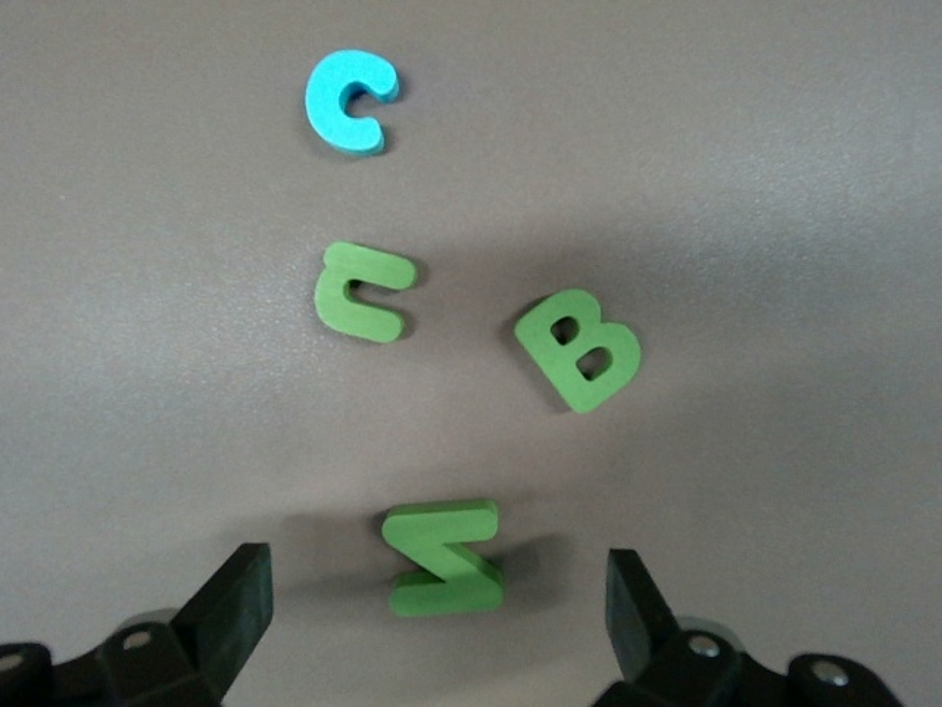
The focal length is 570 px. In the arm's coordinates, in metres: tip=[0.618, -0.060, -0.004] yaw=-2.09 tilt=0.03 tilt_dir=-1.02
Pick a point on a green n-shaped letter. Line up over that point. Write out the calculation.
Green n-shaped letter: at (459, 582)
Spot straight below the gripper: (439, 575)
Offset right in the image ≈ 0.005 m
Offset up in the image ≈ 0.001 m
Image right, in the arm's axes = (cos(yaw), sin(yaw)) = (cos(-2.09), sin(-2.09)) = (-0.496, -0.868)
Image up, in the arm's axes = (-sin(yaw), cos(yaw)) = (0.868, -0.496)
Move = offset right × image right + offset up × image up = 0.005 × (-0.496, -0.868) + 0.001 × (0.868, -0.496) = (-0.002, -0.005) m
Target = tip + move = (0.618, -0.060) + (-0.002, -0.005) = (0.616, -0.065) m
Distance to move = √((-0.002)² + (-0.005)²) = 0.005 m
Lined up before the move (within 0.02 m)? 0.005 < 0.02, so yes
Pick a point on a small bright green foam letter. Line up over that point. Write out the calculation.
Small bright green foam letter: at (574, 308)
Spot straight below the gripper: (439, 575)
Offset right in the image ≈ 0.037 m
Offset up in the image ≈ 0.076 m
Image right, in the arm's axes = (cos(yaw), sin(yaw)) = (cos(-2.09), sin(-2.09)) = (-0.496, -0.868)
Image up, in the arm's axes = (-sin(yaw), cos(yaw)) = (0.868, -0.496)
Move = offset right × image right + offset up × image up = 0.037 × (-0.496, -0.868) + 0.076 × (0.868, -0.496) = (0.048, -0.070) m
Target = tip + move = (0.618, -0.060) + (0.048, -0.070) = (0.666, -0.130) m
Distance to move = √(0.048² + (-0.070)²) = 0.085 m
Lined up before the move (within 0.02 m)? 0.085 ≥ 0.02, so no
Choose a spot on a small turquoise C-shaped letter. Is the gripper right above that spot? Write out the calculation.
Small turquoise C-shaped letter: at (348, 72)
Spot straight below the gripper: (439, 575)
Offset right in the image ≈ -0.020 m
Offset up in the image ≈ 0.136 m
Image right, in the arm's axes = (cos(yaw), sin(yaw)) = (cos(-2.09), sin(-2.09)) = (-0.496, -0.868)
Image up, in the arm's axes = (-sin(yaw), cos(yaw)) = (0.868, -0.496)
Move = offset right × image right + offset up × image up = -0.020 × (-0.496, -0.868) + 0.136 × (0.868, -0.496) = (0.128, -0.050) m
Target = tip + move = (0.618, -0.060) + (0.128, -0.050) = (0.746, -0.110) m
Distance to move = √(0.128² + (-0.050)²) = 0.137 m
Lined up (within 0.02 m)? 0.137 ≥ 0.02, so no
